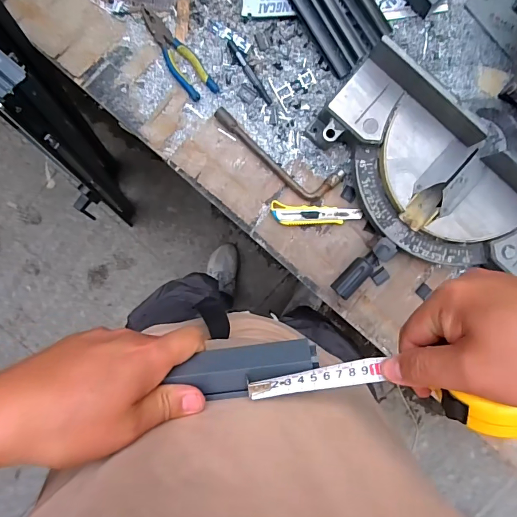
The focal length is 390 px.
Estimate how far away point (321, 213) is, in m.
0.71
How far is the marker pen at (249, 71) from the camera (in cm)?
71.4
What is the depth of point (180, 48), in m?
0.71
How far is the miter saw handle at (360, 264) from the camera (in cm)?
71.1
